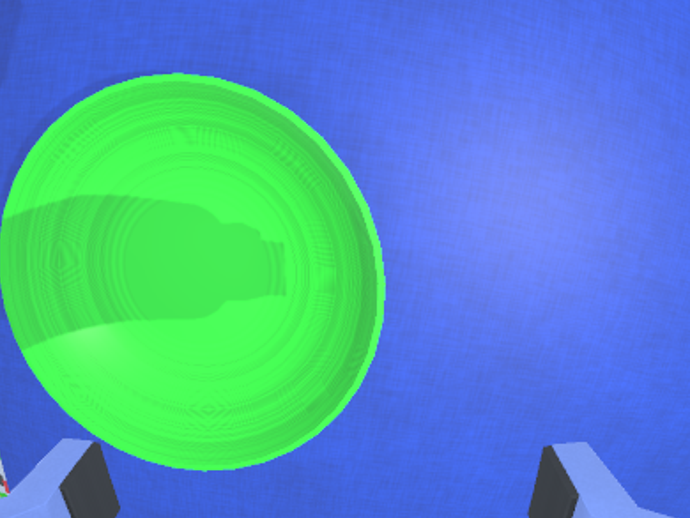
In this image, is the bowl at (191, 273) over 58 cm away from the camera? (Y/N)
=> N
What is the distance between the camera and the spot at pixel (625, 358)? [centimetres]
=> 26.2 cm
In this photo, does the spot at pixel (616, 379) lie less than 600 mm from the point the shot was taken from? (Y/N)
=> Y
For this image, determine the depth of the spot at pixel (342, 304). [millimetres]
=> 233 mm
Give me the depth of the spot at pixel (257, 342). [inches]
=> 10.1 in
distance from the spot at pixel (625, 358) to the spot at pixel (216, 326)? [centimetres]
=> 24.0 cm
